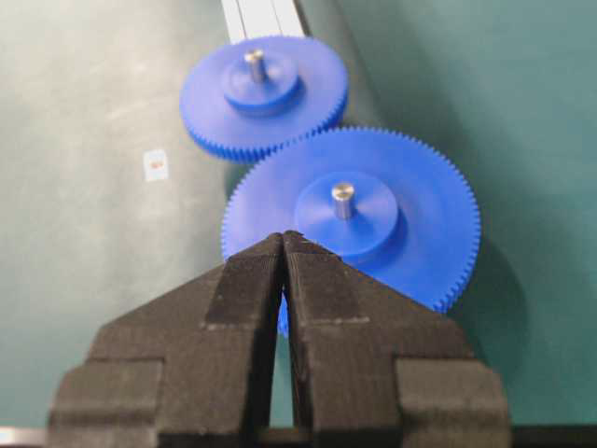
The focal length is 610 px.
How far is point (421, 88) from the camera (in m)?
0.46
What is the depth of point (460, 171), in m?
0.41
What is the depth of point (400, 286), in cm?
31.6
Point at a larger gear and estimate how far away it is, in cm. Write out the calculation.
Location: (420, 234)
Opposite edges: (242, 179), (480, 237)
Span in pixels = √((480 - 242)² + (237 - 179)²) = 245 px
Physical span ≈ 14.1 cm
Distance from the camera = focal length · physical span / span in pixels = 610 · 14.1 / 245 = 35.1 cm
